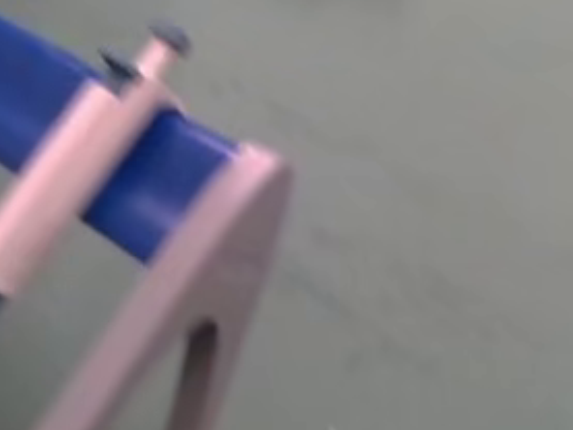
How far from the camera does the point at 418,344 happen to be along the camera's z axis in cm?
71.9

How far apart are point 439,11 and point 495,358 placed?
1.055ft

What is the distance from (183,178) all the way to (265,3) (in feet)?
1.663

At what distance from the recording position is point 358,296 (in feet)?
2.464

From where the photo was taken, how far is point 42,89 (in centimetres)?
43.1

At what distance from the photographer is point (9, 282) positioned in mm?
365

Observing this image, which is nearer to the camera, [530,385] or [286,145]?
[530,385]

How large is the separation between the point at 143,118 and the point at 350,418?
441mm

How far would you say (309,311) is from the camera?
77.2cm

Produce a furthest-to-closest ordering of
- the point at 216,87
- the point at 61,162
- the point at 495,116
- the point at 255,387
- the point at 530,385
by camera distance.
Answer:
1. the point at 216,87
2. the point at 255,387
3. the point at 495,116
4. the point at 530,385
5. the point at 61,162

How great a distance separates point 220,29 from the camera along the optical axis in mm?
861

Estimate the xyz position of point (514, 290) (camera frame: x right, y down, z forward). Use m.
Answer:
(0.195, 0.065, 0.689)

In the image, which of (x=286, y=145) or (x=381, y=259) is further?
(x=286, y=145)

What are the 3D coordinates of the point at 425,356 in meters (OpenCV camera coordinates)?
(0.123, 0.125, 0.716)

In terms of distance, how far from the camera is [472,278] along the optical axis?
2.316 feet

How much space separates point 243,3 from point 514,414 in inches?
19.21

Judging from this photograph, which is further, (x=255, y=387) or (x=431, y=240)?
(x=255, y=387)

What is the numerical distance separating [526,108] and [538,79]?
2.7 centimetres

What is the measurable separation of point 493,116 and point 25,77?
42.5 cm

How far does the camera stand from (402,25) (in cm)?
76.8

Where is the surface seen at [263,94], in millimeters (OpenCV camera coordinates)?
(-22, -122, 826)

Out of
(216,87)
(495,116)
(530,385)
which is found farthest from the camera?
(216,87)

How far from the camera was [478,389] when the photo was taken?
0.690 metres
